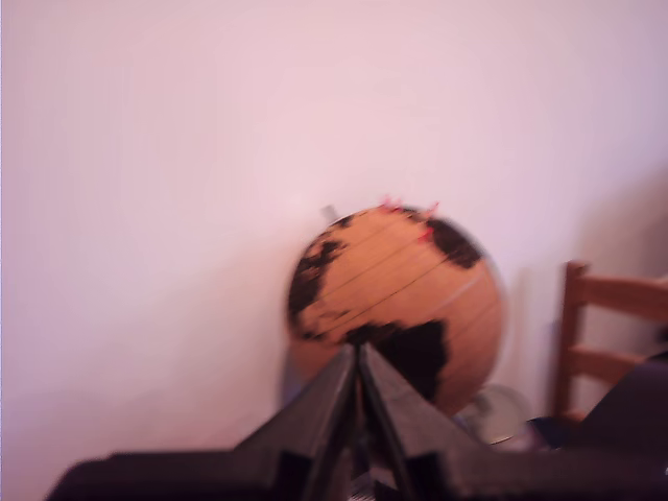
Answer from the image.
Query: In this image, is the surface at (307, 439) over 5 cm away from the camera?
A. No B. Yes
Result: B
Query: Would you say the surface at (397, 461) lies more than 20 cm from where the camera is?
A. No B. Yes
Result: A
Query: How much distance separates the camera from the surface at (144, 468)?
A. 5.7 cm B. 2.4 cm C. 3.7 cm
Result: A
